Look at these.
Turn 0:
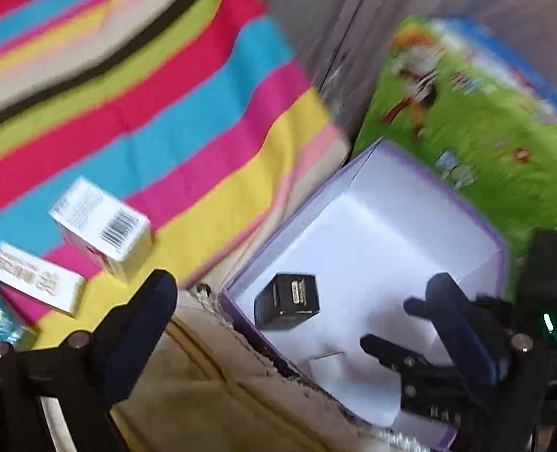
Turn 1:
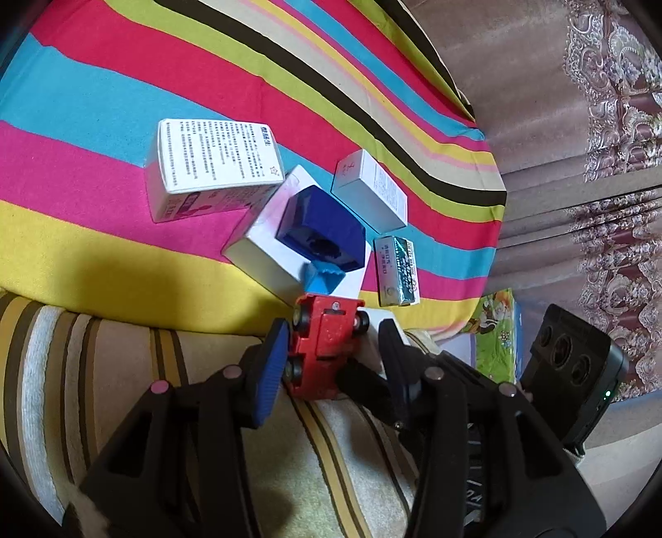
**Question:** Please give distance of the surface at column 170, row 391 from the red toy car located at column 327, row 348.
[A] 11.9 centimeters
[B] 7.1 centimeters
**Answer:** B

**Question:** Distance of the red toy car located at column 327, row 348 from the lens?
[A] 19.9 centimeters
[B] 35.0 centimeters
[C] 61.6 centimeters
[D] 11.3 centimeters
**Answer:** D

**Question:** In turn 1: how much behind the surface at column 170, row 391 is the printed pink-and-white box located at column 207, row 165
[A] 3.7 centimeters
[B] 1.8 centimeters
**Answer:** A

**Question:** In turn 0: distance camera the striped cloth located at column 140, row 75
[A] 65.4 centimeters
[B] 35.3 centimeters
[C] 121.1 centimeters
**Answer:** B

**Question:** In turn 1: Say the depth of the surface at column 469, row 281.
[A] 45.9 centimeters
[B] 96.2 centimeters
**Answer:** A

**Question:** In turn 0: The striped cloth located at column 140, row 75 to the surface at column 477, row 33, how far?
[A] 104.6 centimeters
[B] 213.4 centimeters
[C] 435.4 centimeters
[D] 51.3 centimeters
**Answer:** A

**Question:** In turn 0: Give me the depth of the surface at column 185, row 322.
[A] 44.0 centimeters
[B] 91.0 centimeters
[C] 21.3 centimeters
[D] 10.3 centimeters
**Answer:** C

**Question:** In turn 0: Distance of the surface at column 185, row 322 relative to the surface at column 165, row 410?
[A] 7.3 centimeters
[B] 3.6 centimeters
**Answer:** A

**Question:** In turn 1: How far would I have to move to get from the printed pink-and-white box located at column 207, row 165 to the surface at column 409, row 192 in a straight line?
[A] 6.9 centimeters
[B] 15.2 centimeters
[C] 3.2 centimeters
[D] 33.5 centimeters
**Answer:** D

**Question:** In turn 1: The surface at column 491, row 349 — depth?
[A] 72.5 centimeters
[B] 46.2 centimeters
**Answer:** A

